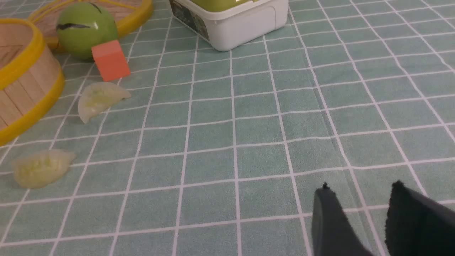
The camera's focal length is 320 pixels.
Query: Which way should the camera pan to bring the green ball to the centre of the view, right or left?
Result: left
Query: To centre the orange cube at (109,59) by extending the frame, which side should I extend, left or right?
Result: left
